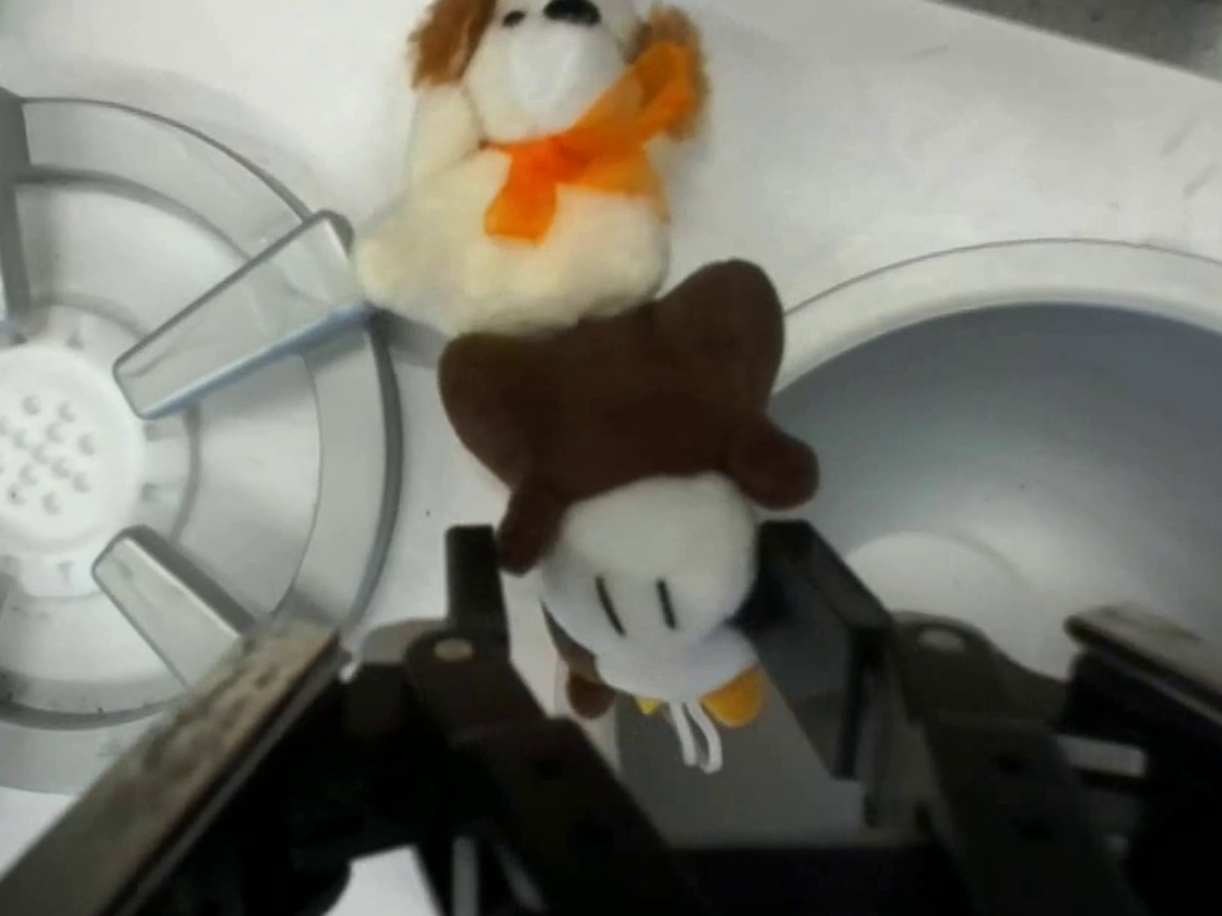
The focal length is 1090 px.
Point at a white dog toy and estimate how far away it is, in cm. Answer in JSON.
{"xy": [522, 251], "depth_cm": 16.4}
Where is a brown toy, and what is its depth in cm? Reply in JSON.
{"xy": [619, 393], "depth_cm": 15.4}
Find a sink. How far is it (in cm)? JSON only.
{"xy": [1104, 270], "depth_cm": 19.6}
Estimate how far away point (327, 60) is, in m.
0.215
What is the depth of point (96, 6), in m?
0.221
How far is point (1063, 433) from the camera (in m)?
0.204
